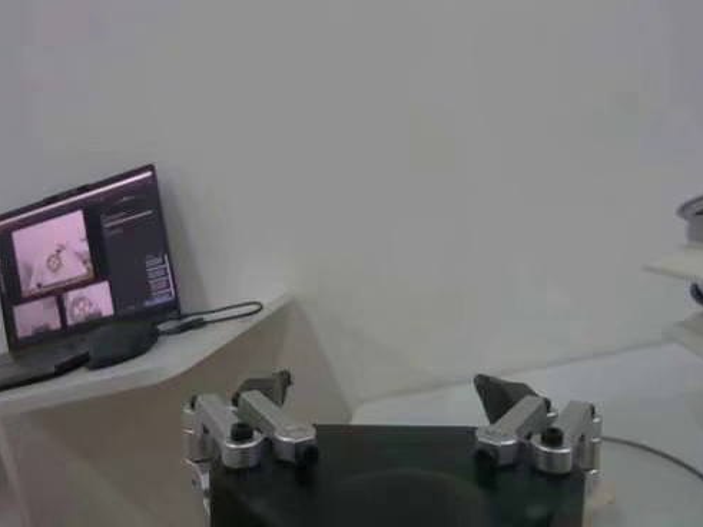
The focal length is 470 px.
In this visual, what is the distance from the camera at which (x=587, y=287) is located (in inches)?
25.98

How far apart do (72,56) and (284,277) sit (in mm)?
530

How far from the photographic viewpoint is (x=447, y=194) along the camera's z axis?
27.26 inches

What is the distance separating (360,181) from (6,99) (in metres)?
0.673

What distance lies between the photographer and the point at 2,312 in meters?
0.927

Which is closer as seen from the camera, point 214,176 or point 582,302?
point 582,302

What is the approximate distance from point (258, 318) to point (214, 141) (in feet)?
1.113

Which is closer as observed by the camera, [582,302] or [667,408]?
[667,408]

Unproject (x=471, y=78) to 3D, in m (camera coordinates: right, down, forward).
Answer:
(0.171, -0.263, 0.663)

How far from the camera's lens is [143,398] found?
0.860m

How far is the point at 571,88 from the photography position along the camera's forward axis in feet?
2.073

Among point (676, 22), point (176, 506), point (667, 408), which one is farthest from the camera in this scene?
point (176, 506)

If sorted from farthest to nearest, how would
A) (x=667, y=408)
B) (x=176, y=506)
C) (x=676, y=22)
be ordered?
(x=176, y=506)
(x=676, y=22)
(x=667, y=408)

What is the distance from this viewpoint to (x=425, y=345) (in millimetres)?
730

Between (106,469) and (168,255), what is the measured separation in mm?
456

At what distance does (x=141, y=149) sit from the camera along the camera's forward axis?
81.1 cm

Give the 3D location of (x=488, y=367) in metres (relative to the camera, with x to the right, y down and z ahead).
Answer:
(0.209, 0.158, 0.709)

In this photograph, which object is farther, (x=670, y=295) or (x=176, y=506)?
(x=176, y=506)

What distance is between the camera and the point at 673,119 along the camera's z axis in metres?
0.606

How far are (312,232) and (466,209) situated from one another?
0.241 m

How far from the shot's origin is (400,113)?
27.35 inches

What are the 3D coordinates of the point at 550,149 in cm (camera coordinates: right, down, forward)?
(27.9, -15.9, 65.0)

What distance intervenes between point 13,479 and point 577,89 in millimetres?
1243
